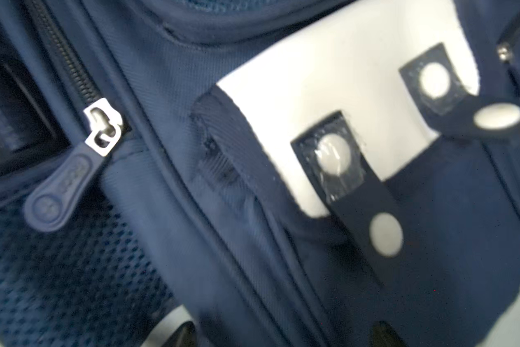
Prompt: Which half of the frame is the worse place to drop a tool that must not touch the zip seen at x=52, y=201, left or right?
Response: Left

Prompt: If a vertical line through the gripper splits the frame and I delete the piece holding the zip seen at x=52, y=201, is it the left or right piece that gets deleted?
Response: Left

